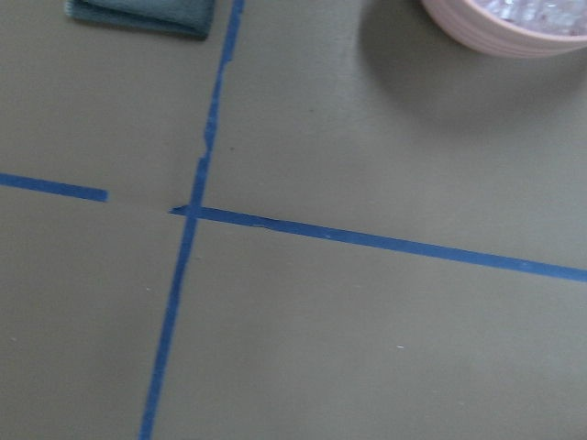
What's the length of the vector from the surface at [423, 313] to the surface at [439, 396]? Measure in meters. Answer: 0.066 metres
Give me the range from the camera to the surface at [238, 31]. Measure in meters. Answer: 0.361 metres
If you measured straight from the surface at [326, 379] to the surface at [68, 424] with a ruler, what would you get? Measure in meters. Answer: 0.205 metres
How far does the surface at [120, 27] sit from the surface at [238, 31]? Measure in meters. Answer: 0.100 metres
In this picture, how far from the camera is the surface at [284, 68]? Measure in meters. Answer: 0.359 metres
